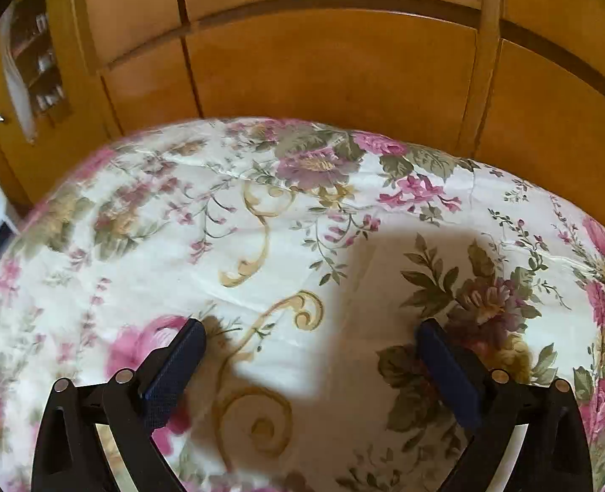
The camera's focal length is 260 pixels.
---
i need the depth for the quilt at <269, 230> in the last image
approximately 5.3 in
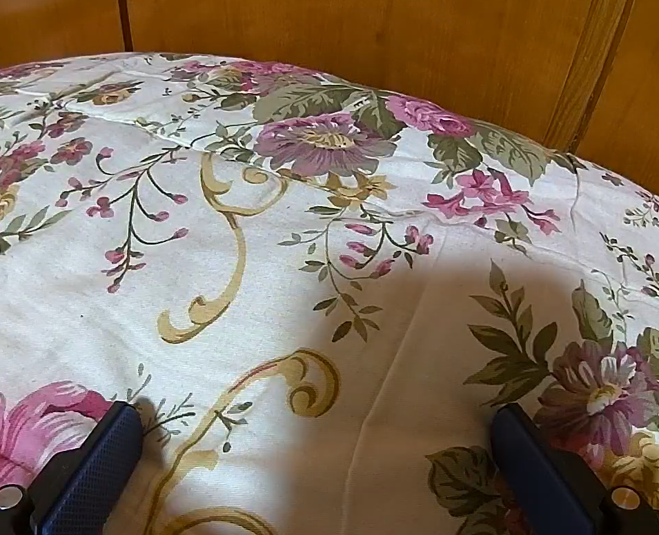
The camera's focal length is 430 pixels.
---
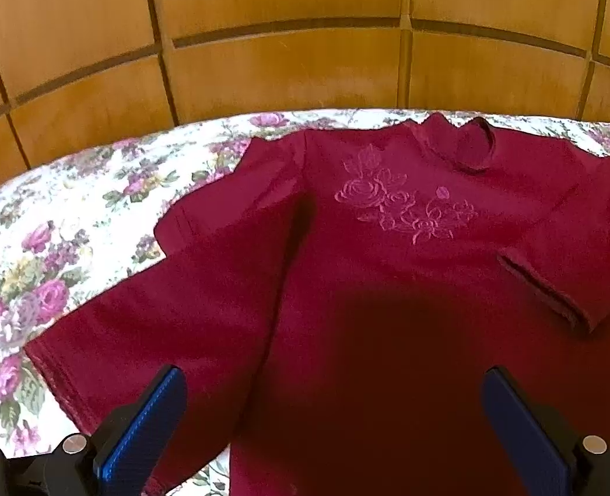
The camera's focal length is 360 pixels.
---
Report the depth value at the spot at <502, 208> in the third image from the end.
approximately 5.3 in
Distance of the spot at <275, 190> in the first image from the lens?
approximately 6.2 in
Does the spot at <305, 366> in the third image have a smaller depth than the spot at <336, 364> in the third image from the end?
nope
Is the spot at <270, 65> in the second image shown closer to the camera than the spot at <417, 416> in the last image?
nope
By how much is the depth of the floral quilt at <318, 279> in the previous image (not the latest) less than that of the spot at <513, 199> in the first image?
1.0 in
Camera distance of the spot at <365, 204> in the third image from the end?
approximately 5.7 in
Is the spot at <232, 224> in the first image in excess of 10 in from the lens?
nope
